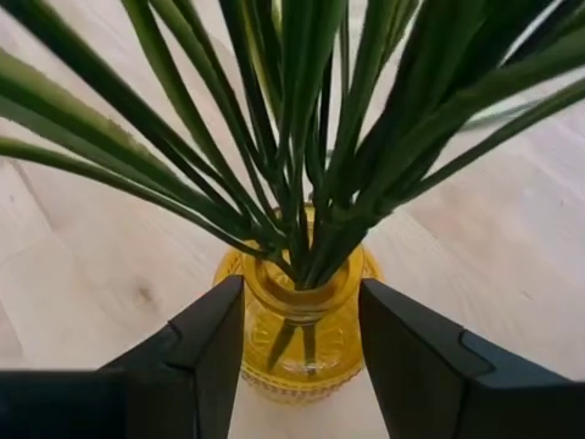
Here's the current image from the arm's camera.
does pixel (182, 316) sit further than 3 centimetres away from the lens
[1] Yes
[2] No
1
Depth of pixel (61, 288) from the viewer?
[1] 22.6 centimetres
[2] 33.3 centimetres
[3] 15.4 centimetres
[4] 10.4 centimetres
1
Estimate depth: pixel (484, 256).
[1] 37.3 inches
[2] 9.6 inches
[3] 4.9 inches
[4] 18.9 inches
2
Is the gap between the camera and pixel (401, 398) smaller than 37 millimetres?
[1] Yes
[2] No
2
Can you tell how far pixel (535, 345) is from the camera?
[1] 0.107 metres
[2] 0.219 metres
2
